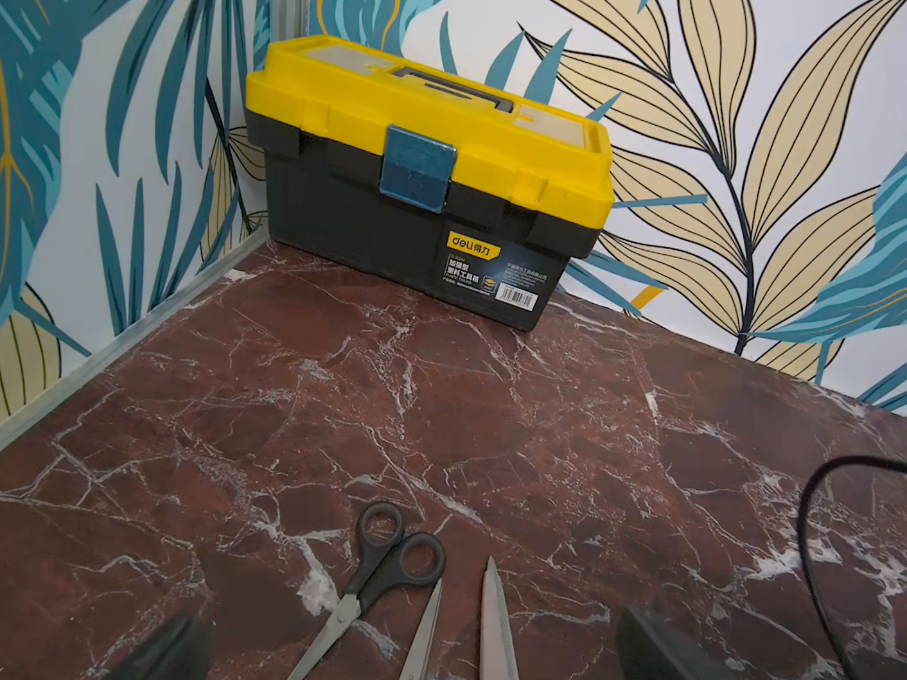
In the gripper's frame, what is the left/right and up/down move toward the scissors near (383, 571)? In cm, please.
1.7 centimeters left, 13.0 centimeters down
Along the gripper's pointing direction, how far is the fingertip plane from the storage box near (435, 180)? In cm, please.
37.6 centimeters
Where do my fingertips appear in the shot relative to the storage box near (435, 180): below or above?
below
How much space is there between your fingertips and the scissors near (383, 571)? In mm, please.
183 millimeters
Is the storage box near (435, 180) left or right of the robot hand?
right
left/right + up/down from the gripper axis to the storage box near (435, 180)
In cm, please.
2.3 centimeters right, 6.4 centimeters up
